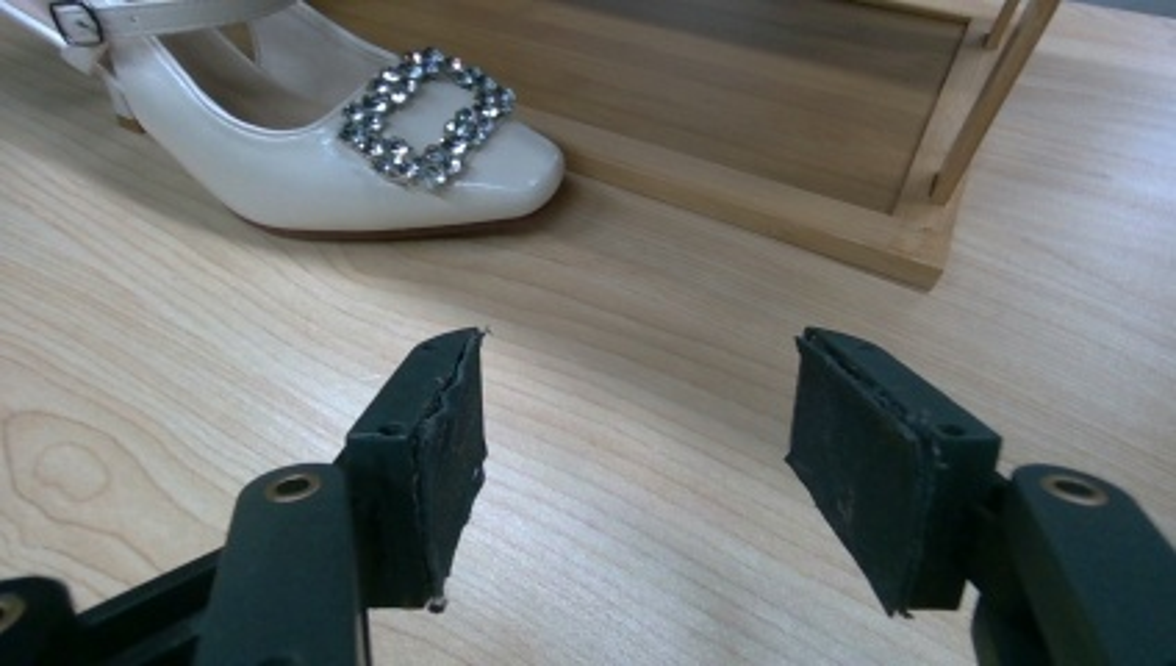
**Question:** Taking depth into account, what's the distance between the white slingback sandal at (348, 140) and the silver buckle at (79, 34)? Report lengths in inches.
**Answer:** around 3.4 in

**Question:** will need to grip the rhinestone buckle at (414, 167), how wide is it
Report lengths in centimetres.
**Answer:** around 3.9 cm

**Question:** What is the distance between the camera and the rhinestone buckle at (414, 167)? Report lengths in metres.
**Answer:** around 0.184 m

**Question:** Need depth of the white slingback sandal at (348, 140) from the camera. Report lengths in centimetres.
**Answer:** around 18.4 cm

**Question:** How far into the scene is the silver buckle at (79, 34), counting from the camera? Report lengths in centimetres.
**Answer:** around 18.1 cm

